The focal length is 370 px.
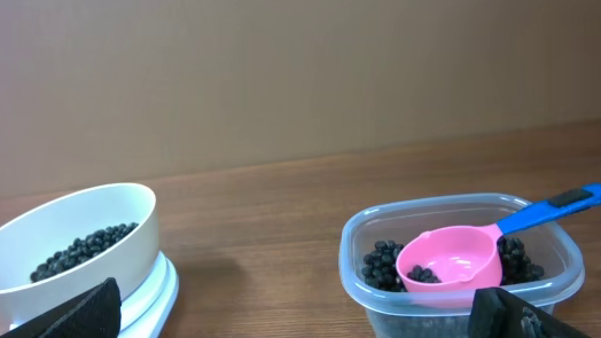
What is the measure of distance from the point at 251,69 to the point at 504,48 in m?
0.378

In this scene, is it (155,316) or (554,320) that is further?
(155,316)

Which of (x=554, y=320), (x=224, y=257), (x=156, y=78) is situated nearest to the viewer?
(x=554, y=320)

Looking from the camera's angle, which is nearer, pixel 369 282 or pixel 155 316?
pixel 369 282

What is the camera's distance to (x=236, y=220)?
0.498 meters

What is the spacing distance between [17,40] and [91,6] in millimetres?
147

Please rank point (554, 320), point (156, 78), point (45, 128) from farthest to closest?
point (45, 128) > point (156, 78) > point (554, 320)

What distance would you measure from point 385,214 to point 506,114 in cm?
37.8

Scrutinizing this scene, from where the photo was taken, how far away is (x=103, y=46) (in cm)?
59.0

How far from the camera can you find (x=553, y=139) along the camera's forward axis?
21.18 inches

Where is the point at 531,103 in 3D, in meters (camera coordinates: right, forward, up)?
(0.358, 0.570, 0.101)

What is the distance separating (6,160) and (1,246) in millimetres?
442

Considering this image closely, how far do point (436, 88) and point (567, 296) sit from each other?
404 mm

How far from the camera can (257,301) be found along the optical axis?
356 mm

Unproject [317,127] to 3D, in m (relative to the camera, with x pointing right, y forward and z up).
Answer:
(0.028, 0.618, 0.068)

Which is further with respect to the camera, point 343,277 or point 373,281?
point 373,281

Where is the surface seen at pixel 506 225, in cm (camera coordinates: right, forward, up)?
(14.8, 26.5, -4.0)

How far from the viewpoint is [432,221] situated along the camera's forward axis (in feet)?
1.064

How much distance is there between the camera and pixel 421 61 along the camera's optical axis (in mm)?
557

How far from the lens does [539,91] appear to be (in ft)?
1.838

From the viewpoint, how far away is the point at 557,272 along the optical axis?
254 mm

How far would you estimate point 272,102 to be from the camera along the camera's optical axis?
606 mm

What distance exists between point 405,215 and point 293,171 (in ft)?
0.980
